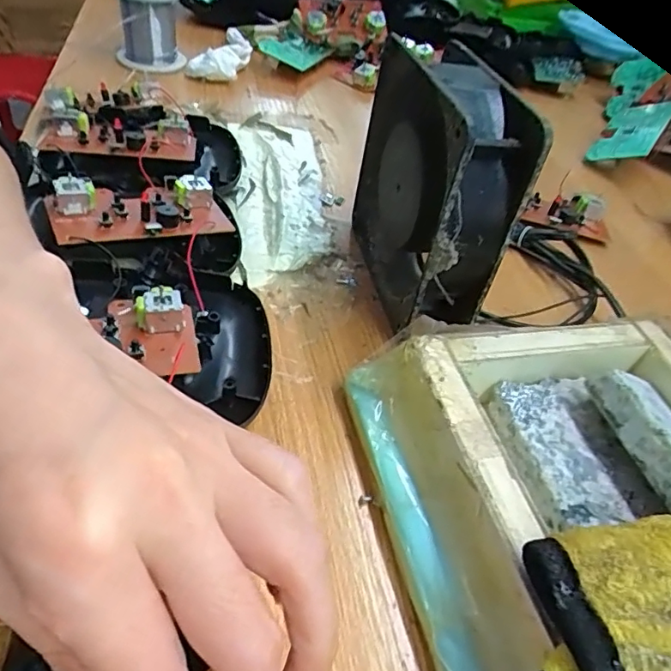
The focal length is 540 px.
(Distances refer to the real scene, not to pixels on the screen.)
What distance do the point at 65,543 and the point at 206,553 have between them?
1.18 inches

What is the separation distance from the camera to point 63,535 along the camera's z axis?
4.14 inches

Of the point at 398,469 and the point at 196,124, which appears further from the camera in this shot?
the point at 196,124

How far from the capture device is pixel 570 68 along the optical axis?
664 mm

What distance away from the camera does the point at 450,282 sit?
27.7 centimetres

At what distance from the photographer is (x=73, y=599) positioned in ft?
0.344

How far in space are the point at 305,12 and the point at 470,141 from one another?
0.460m

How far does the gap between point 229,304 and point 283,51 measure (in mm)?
382

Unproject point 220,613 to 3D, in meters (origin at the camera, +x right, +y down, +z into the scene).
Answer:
(-0.025, 0.062, 0.120)

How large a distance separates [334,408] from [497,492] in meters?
0.091

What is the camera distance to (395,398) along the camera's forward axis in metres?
0.236

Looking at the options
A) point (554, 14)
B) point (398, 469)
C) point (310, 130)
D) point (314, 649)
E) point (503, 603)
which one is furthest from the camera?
point (554, 14)

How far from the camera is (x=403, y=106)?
0.275m

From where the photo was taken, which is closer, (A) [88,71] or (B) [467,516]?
(B) [467,516]

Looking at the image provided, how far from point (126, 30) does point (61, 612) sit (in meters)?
0.521

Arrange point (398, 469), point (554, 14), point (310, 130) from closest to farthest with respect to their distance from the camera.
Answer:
point (398, 469) < point (310, 130) < point (554, 14)

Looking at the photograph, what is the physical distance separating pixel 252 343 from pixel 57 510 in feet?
0.516

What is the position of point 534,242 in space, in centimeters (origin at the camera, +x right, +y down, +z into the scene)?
(13.6, -6.4, 36.9)

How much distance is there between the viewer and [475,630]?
176mm

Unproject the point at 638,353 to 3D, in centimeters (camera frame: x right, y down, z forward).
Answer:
(14.5, 0.9, 25.9)

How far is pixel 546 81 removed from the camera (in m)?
0.631

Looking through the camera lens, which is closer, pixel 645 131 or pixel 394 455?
pixel 394 455

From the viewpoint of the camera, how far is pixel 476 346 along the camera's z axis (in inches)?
9.45
